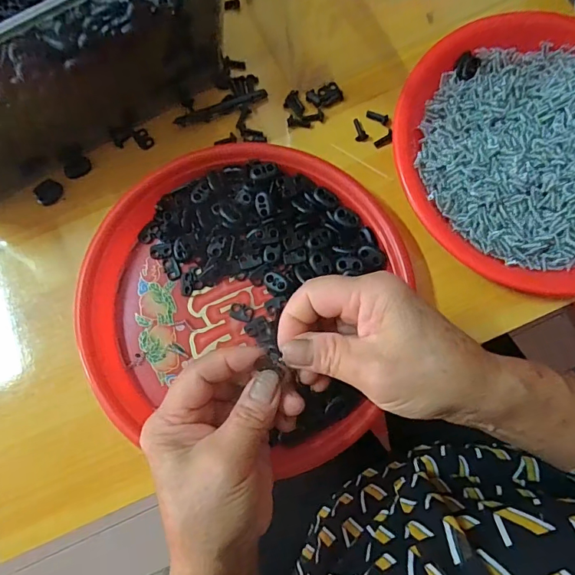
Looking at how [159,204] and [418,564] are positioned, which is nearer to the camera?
[418,564]

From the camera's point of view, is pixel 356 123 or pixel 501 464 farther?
pixel 356 123

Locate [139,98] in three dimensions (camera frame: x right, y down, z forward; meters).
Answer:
(-0.122, -0.155, 0.364)

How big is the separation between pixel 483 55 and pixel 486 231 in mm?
153

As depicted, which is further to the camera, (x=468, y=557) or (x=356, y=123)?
(x=356, y=123)

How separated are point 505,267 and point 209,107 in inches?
10.49

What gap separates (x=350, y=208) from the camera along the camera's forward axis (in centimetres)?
33.5

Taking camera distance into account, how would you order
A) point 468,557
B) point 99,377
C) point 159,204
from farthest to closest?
point 159,204 > point 99,377 > point 468,557

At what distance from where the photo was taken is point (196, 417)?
24.1 cm

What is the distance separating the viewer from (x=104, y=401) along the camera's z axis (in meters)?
0.304

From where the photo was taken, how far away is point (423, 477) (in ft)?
0.985

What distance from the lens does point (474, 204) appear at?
334 millimetres

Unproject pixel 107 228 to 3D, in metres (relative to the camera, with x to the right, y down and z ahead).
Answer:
(-0.132, -0.044, 0.325)

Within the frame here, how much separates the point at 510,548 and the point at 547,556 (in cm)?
1.5

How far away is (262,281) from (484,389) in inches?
7.01

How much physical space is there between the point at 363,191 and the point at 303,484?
329mm

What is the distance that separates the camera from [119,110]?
362 millimetres

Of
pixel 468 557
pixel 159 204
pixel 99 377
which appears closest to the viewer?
pixel 468 557

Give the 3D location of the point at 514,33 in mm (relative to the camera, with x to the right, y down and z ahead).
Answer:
(187, -210, 366)

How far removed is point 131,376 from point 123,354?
0.059 ft

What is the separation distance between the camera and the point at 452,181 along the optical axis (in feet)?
1.103

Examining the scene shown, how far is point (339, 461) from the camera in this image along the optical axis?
0.490 meters

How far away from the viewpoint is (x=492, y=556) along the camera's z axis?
0.665 feet
